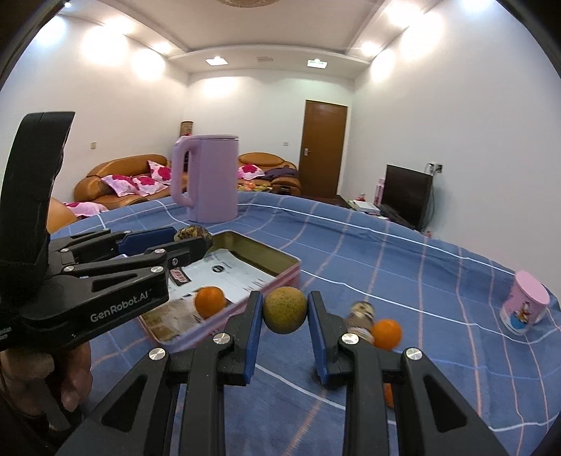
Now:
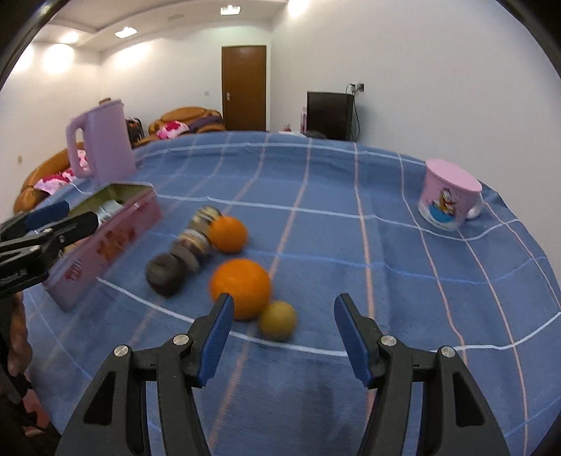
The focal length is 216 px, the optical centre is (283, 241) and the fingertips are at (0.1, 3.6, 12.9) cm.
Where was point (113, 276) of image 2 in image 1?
[259, 356]
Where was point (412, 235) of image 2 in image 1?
[496, 339]
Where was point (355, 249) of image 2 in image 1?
[467, 354]
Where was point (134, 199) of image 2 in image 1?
[286, 272]
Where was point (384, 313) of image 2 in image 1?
[487, 403]
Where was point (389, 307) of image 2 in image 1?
[489, 400]
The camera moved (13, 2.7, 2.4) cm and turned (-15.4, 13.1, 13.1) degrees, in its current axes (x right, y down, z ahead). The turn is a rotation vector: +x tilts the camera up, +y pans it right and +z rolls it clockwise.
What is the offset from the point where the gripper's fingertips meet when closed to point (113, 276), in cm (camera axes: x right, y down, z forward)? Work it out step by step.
Same point in image 1: (259, 356)
Lens distortion: too large to triangulate
Depth ~ 17.8 cm
Right of the camera ~ -18.3 cm
Down from the camera ~ 3.8 cm
From the fingertips = (right, down, depth) - fingertips = (-18.3, 3.8, 17.8) - (0.1, 3.6, 12.9) = (-18.4, 0.2, 4.9) cm
Between the fingers? no
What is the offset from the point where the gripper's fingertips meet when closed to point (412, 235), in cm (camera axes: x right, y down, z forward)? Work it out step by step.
Same point in image 1: (496, 339)
Lens distortion: too large to triangulate
Depth ~ 24.4 cm
Right of the camera ~ 16.8 cm
Down from the camera ~ -0.8 cm
From the fingertips = (right, down, depth) - fingertips = (16.8, -0.8, 24.4) - (0.1, 3.6, 12.9) = (16.7, -4.4, 11.5) cm
Between the fingers? no
